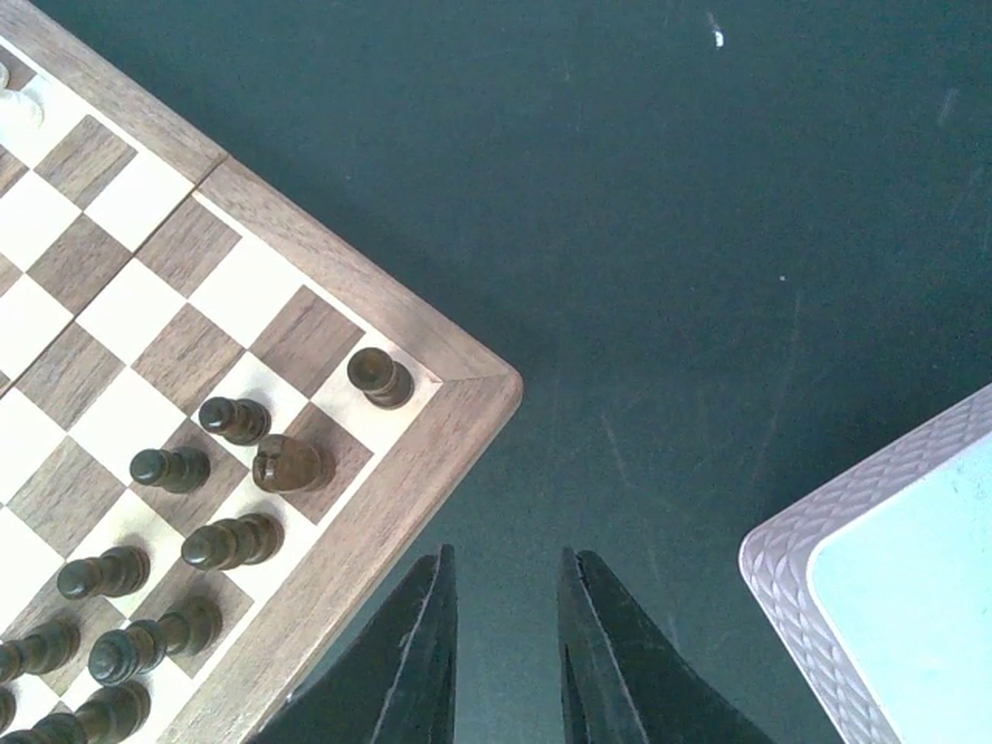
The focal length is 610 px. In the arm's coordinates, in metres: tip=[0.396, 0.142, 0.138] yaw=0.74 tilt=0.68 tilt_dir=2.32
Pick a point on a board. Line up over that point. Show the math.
Board: at (166, 282)
Going straight down, the gripper lands at: (507, 546)
Error right in the picture: about -0.124 m
Error up in the picture: about 0.093 m
Picture right, in the arm's axes = (cos(yaw), sin(yaw)) = (cos(0.74), sin(0.74)) = (0.738, 0.674)
Picture up, in the arm's axes = (-sin(yaw), cos(yaw)) = (-0.674, 0.738)
Move = error right * picture right + error up * picture up = -0.124 * (0.738, 0.674) + 0.093 * (-0.674, 0.738) = (-0.154, -0.015) m
New position = tip + move = (0.396, 0.142) + (-0.154, -0.015) = (0.242, 0.127) m
Distance to move = sqrt((-0.154)^2 + (-0.015)^2) = 0.155 m
Lined up to begin with (within 0.02 m)? 0.155 >= 0.02, so no
